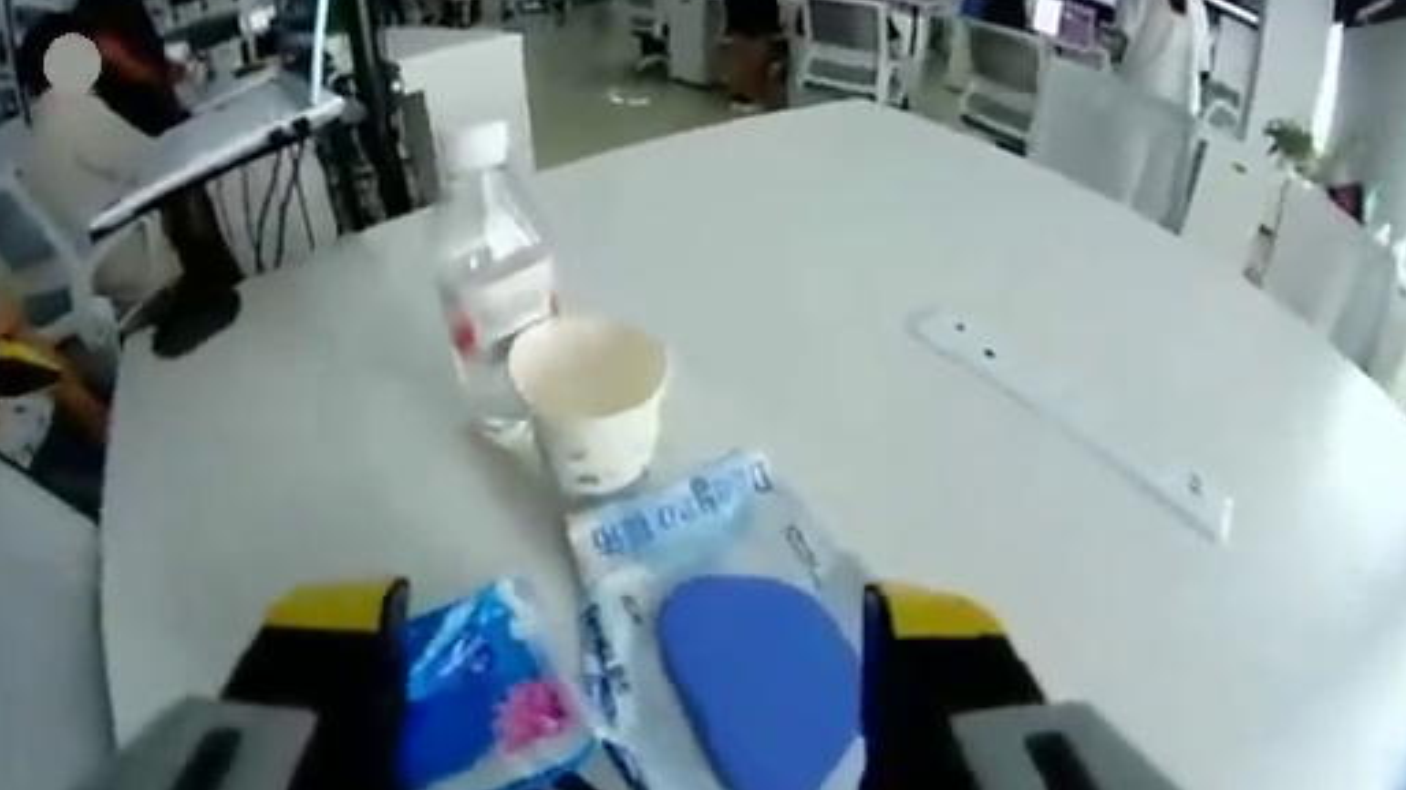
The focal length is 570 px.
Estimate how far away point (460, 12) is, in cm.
452.7
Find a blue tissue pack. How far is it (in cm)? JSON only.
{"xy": [720, 635], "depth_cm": 21.2}
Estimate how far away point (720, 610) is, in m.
0.22
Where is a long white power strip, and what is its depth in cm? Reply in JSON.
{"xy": [950, 334], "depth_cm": 38.3}
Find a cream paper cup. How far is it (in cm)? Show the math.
Pixel: (592, 375)
Opposite edges: (589, 318), (589, 496)
Span in the image = 496 - 318 = 178 px
True span: about 8.5 cm
Distance = focal length * true span / span in the image = 570 * 8.5 / 178 = 27.2 cm
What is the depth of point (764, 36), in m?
3.02
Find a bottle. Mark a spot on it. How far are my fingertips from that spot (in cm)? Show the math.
Where the fingertips would meet: pixel (671, 569), depth: about 12.8 cm
Bottle: pixel (496, 263), depth: about 24.8 cm
Ahead = object depth - fingertip depth = 24.8 - 12.8 = 12.0 cm
Right of the fingertips: about -6.8 cm
Down from the fingertips: about -8.8 cm
Straight-line distance = sqrt(ahead^2 + right^2 + down^2) = sqrt(12.0^2 + (-6.8)^2 + (-8.8)^2) = 16.4 cm
